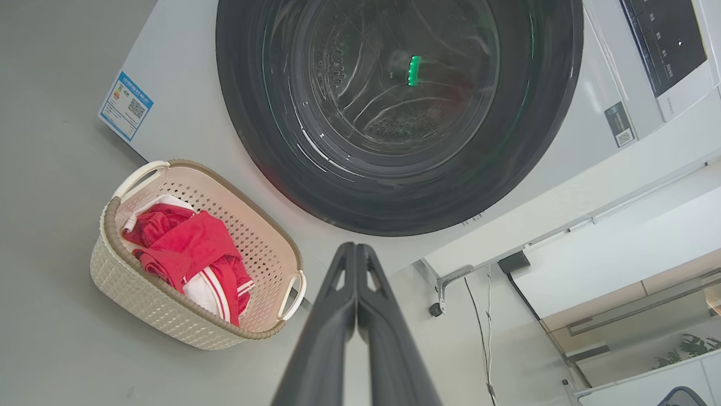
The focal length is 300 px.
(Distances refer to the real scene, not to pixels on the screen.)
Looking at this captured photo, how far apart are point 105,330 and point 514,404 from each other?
5.465ft

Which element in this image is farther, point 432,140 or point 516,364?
point 516,364

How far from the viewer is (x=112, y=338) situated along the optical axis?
0.356 meters

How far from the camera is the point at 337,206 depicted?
500mm

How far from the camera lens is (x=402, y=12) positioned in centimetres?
42.4

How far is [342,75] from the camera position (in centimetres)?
46.6

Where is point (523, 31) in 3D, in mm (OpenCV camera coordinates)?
(206, -215, 377)

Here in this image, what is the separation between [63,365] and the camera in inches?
12.03

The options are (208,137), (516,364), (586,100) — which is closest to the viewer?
(586,100)

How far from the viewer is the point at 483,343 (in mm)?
1455

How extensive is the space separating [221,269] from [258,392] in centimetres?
21.8

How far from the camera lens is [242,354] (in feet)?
1.591

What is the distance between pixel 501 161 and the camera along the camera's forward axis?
17.16 inches

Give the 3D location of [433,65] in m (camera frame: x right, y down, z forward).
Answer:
(0.107, -0.201, 0.444)

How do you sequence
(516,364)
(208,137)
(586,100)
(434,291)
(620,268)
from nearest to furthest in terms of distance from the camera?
(586,100) < (208,137) < (434,291) < (516,364) < (620,268)

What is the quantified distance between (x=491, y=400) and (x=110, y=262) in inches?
55.09

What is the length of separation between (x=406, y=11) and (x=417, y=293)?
0.995 m

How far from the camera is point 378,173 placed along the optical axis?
0.489 metres

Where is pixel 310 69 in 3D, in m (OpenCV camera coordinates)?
(-0.073, -0.199, 0.454)

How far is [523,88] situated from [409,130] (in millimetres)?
166

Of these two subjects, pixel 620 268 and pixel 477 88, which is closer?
pixel 477 88

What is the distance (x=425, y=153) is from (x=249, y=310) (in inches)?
15.78
